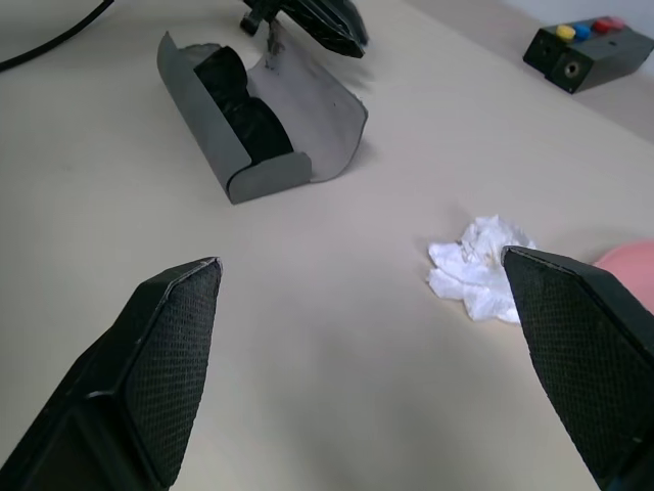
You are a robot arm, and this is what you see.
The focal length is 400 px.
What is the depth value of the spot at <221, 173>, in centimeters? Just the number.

25.2

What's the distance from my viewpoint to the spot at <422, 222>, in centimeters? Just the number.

27.2

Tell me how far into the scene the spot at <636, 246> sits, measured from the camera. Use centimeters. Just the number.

27.0

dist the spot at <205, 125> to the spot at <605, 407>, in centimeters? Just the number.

25.9

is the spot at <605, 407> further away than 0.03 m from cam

Yes

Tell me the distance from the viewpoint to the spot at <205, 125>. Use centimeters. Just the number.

26.7

